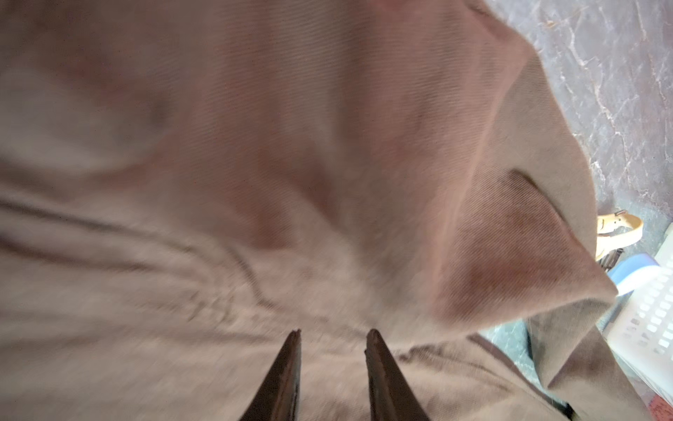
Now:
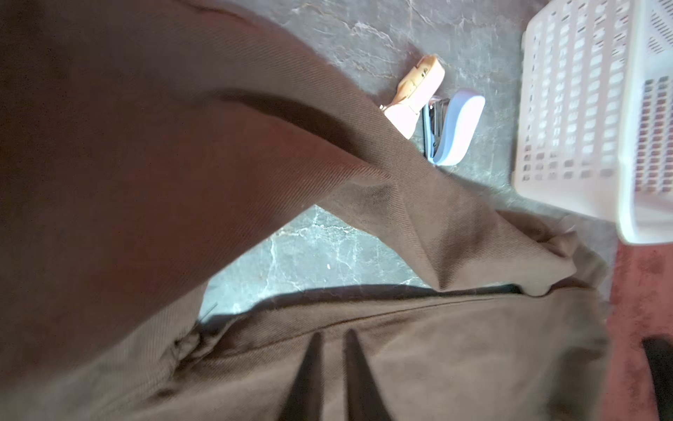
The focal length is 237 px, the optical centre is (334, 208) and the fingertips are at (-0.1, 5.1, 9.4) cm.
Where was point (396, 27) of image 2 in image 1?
[612, 176]
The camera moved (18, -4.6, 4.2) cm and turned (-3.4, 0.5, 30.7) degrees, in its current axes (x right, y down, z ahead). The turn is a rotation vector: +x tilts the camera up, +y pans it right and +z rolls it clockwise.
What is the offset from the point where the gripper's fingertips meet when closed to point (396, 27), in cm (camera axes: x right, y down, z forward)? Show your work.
Same point in image 1: (612, 176)
Lens distortion: small
Corrected for the turn = (612, 176) rotated by (3.4, -0.5, -30.7) degrees = (555, 22)
Shift in x = 555 - 396 = 159 px
Pixels from centre = 555 - 334 = 221 px
Depth = (focal length · move right - pixels from centre · move ahead) / shift = (237 · 18 - 221 · 4.2) / 159 = (4266 - 928.2) / 159 = 3337.8 / 159 = 21.0 cm
Right of the camera ≈ 5.6 cm
Down from the camera ≈ -15.1 cm
Offset = (right, down, depth) - fingertips = (5.6, -15.1, 21.0) - (-0.1, 5.1, 9.4) = (5.7, -20.2, 11.6) cm
If I closed now, would that point be between the fingertips? no
